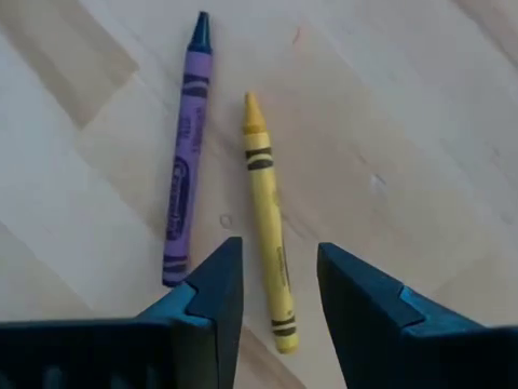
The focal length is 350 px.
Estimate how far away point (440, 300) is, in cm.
12.4
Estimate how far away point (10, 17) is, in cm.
11.6
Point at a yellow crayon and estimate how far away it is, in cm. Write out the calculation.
Position in the image: (266, 220)
Opposite edges: (250, 93), (287, 354)
Size in pixels = sqrt((287 - 250)^2 + (354 - 93)^2) = 264 px
Real size: about 9.4 cm
Distance from the camera = focal length * real size / size in pixels = 350 * 9.4 / 264 = 12.5 cm
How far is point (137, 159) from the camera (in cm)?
12.3
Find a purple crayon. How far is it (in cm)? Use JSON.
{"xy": [182, 152], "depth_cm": 11.6}
